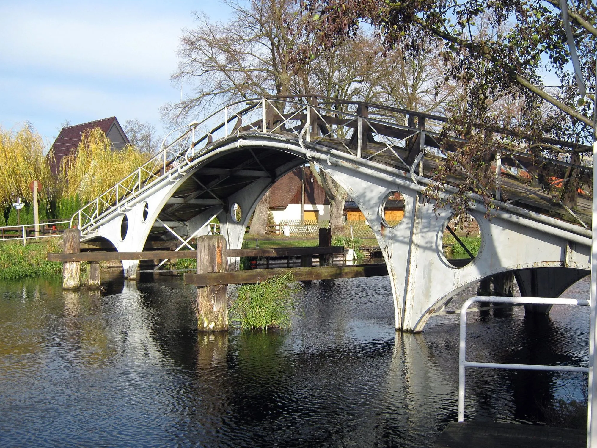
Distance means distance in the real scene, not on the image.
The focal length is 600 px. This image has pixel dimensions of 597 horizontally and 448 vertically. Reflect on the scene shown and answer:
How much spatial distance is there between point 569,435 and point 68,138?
1908 inches

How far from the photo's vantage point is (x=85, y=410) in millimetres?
7750

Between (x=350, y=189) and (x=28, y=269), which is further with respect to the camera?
(x=28, y=269)

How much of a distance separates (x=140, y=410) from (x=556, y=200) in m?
6.72

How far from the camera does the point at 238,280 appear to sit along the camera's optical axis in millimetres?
11695

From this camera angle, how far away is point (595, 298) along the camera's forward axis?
365cm

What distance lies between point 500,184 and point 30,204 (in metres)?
28.4

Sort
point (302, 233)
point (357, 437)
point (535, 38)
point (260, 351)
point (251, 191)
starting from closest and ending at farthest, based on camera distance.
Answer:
point (357, 437) < point (535, 38) < point (260, 351) < point (251, 191) < point (302, 233)

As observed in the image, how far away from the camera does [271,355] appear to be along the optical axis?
10.6 meters

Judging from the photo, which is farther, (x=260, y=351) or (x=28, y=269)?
(x=28, y=269)

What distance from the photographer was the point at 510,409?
7.77 metres

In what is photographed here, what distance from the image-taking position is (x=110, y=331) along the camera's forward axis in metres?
12.8

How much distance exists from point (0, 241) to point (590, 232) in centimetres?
2418

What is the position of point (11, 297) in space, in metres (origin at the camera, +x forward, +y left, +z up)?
(16.89, 8.08, -2.08)

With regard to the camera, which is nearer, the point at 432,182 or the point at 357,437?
the point at 357,437

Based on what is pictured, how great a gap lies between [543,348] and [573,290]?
9.25m

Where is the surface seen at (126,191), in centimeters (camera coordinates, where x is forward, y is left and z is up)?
(2306, 661, 124)

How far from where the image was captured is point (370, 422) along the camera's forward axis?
730 centimetres

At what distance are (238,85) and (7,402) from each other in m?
27.7

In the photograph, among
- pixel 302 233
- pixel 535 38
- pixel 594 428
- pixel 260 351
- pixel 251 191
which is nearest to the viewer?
pixel 594 428

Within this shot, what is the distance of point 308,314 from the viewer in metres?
15.0

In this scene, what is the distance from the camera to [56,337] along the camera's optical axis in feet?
39.5

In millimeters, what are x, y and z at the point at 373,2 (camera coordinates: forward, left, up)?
(8328, -1037, 3072)
